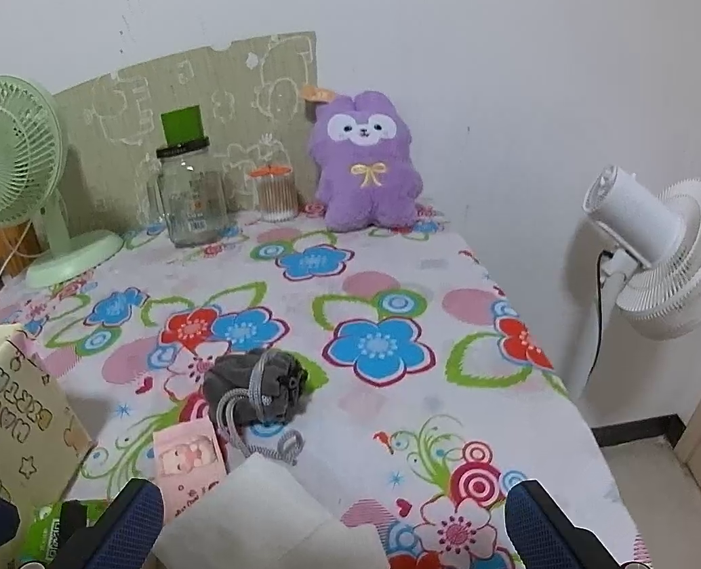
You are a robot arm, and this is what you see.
Operator: Depth estimate for the point at (454, 436), please. (in cm) Use a full sentence.
Robot: The point at (454, 436) lies at roughly 22.4 centimetres from the camera.
Operator: Depth estimate for the point at (405, 384), please. (in cm) Use a full sentence.
Robot: The point at (405, 384) lies at roughly 26.8 centimetres from the camera.
Operator: Depth estimate for the point at (274, 447), please. (in cm) Use a full sentence.
Robot: The point at (274, 447) lies at roughly 22.2 centimetres from the camera.
Operator: Depth estimate for the point at (96, 292), please. (in cm) Use a full sentence.
Robot: The point at (96, 292) lies at roughly 44.4 centimetres from the camera.
Operator: Depth estimate for the point at (259, 541), please. (in cm) Use a full sentence.
Robot: The point at (259, 541) lies at roughly 14.5 centimetres from the camera.
